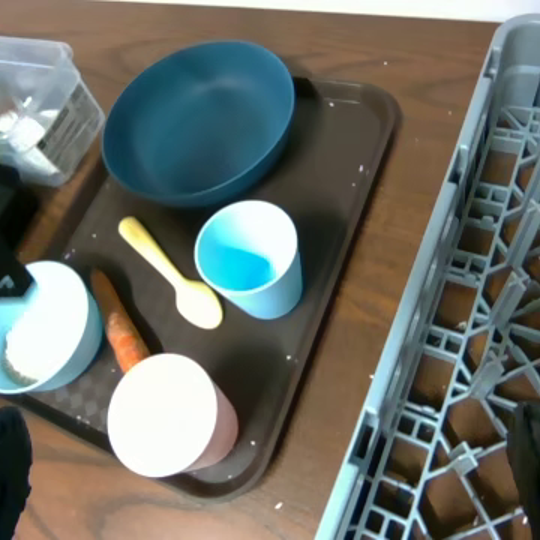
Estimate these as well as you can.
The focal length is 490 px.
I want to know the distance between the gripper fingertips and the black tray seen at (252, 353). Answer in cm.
31.3 cm.
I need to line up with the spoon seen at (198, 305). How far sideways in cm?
5.6 cm left.
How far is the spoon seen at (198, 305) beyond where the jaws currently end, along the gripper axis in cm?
30.6 cm.
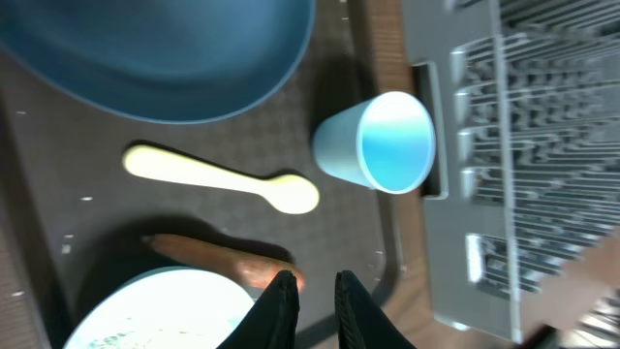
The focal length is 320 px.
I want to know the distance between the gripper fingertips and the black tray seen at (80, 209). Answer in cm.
19.0 cm.
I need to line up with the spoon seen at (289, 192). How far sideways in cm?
2.0 cm left.
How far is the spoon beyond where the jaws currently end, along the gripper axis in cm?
17.2 cm.
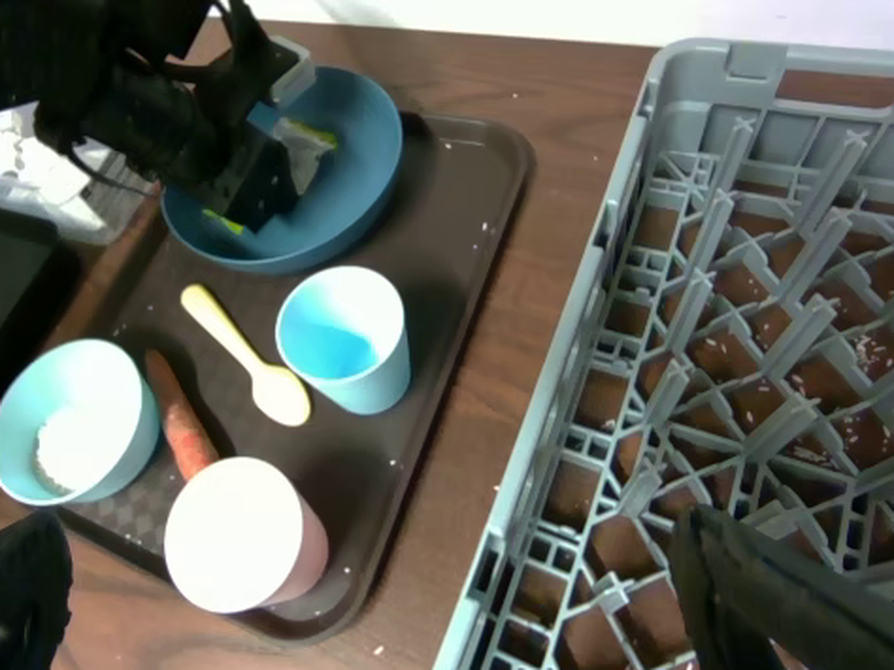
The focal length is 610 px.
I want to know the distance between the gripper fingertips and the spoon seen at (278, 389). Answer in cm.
34.5 cm.
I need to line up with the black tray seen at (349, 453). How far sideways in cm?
0.7 cm left.
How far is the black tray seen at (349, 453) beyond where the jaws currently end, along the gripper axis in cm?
26.6 cm.
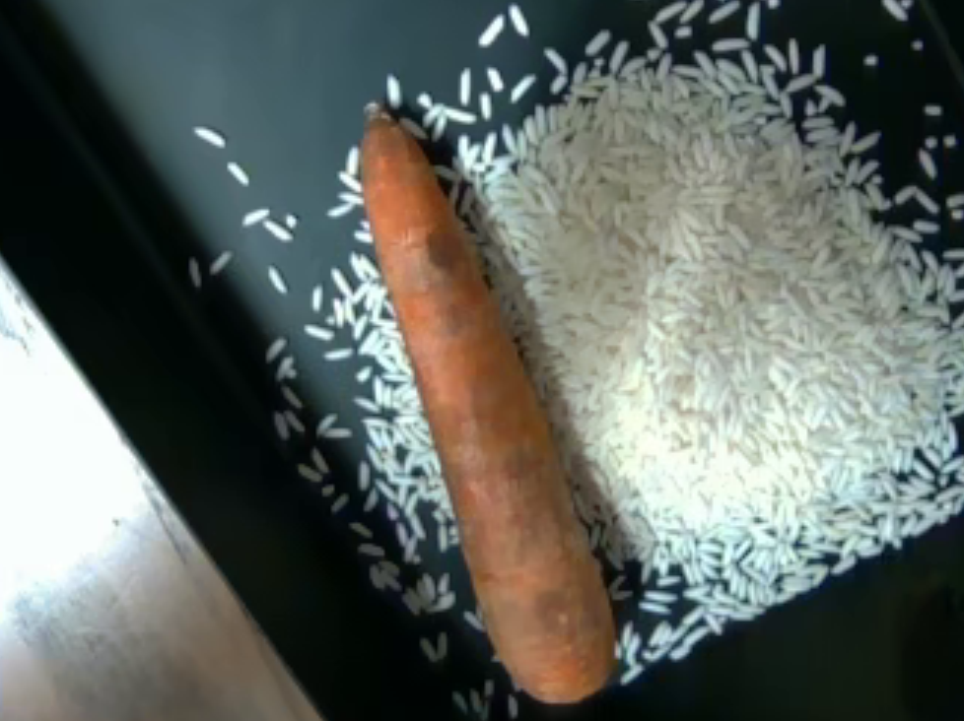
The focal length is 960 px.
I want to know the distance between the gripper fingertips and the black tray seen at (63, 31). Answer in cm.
16.2 cm.
